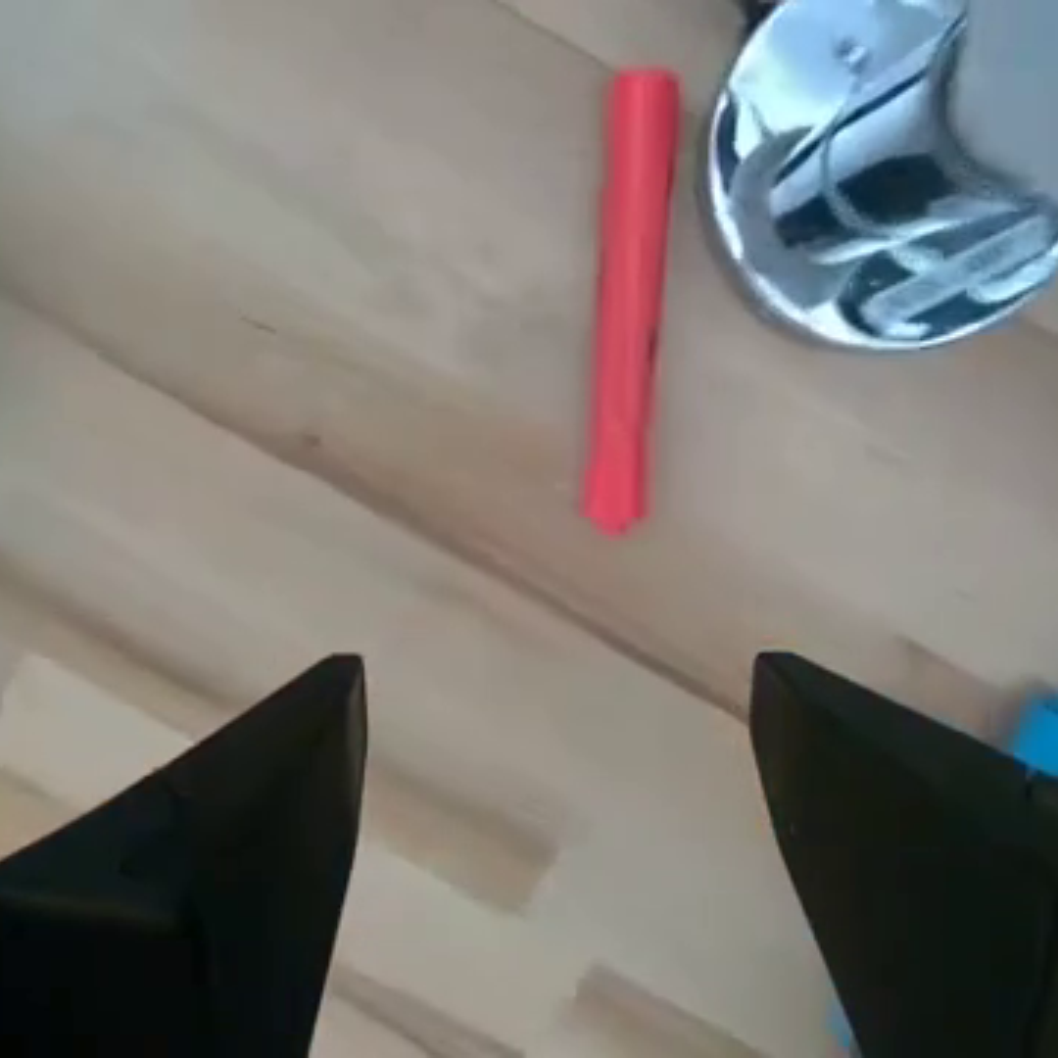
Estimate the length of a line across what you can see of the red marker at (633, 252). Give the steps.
True size: about 12.0 cm
Opposite edges: (617, 534), (644, 73)
Size in the image = sqrt((644 - 617)^2 + (534 - 73)^2) = 462 px
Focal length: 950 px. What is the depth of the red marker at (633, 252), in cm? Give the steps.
Depth = focal length * true size / size in the image = 950 * 12.0 / 462 = 24.7 cm
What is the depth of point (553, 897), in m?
0.303
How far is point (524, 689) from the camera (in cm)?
29.2
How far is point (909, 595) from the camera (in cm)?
27.8
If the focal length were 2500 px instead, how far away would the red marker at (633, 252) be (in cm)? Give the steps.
Depth = focal length * true size / size in the image = 2500 * 12.0 / 462 = 64.9 cm
